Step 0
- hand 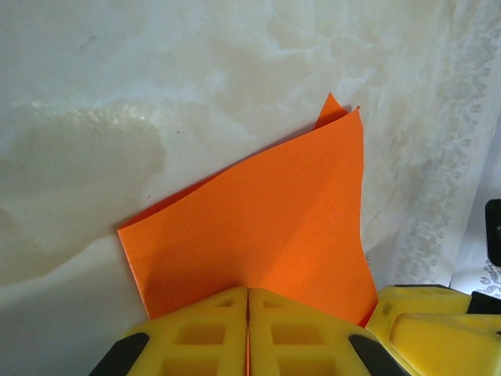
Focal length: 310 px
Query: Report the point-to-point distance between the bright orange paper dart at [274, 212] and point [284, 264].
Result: 22 millimeters.
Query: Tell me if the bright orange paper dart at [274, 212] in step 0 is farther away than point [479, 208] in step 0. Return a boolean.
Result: False
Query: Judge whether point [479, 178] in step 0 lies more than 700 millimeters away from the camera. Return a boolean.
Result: False
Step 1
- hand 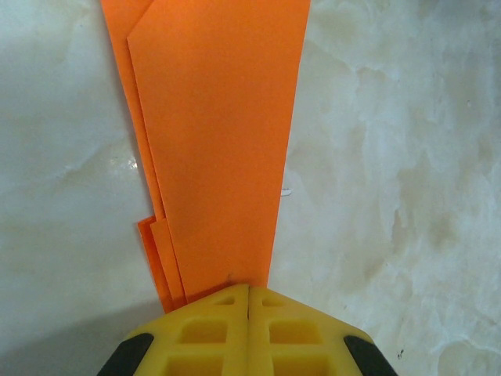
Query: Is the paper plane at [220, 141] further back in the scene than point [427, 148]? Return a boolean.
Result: False
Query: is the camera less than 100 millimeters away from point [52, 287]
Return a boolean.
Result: True
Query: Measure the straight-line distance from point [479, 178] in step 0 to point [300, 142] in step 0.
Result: 511 millimeters.
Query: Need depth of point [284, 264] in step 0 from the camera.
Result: 104 millimeters.
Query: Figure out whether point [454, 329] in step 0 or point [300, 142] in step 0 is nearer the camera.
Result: Point [300, 142] in step 0.
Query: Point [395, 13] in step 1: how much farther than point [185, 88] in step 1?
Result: 54 millimeters.
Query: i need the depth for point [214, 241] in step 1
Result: 87 millimeters.
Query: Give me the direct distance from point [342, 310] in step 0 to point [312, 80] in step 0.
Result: 106 millimeters.
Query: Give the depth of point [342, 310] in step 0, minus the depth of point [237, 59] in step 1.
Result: 57 millimeters.
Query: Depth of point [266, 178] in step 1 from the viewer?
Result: 95 millimeters.
